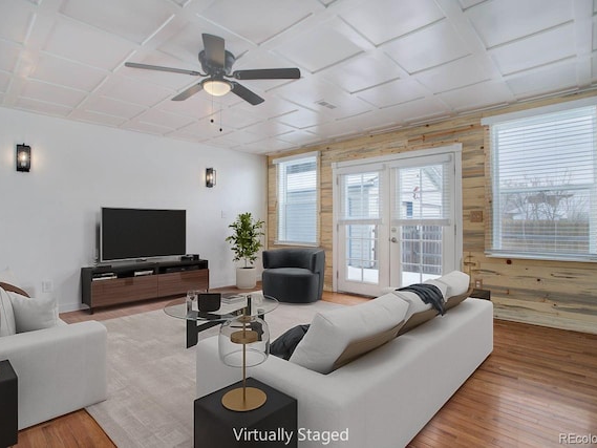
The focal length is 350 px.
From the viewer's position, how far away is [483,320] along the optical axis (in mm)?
2753

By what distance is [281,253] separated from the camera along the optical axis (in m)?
5.61

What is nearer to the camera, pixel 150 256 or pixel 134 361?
pixel 134 361

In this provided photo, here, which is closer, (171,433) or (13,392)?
(13,392)

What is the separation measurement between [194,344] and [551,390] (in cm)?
285

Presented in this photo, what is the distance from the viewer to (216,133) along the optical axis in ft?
17.8

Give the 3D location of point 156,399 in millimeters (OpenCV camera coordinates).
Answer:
(-943, 1165, 2284)

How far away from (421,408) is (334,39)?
8.47ft

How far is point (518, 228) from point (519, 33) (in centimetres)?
233

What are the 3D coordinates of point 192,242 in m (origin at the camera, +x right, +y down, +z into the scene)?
(-1.83, 0.32, 5.92)

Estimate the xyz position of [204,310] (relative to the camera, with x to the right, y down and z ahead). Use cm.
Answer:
(-85, 78, 311)

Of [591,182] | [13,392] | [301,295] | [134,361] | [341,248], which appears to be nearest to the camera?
[13,392]

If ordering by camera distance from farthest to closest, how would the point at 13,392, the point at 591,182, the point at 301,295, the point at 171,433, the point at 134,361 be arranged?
the point at 301,295 > the point at 591,182 > the point at 134,361 > the point at 171,433 > the point at 13,392

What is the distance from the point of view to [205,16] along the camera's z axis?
2.37 m

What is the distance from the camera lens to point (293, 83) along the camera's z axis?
3.48 m

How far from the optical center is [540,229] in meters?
4.02

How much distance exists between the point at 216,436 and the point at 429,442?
51.1 inches

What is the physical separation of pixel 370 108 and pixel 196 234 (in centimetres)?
355

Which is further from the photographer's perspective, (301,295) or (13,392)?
(301,295)

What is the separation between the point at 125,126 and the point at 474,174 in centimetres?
480

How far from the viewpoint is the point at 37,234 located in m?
4.36

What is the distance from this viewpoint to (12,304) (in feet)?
6.86

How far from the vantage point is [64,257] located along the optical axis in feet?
15.1
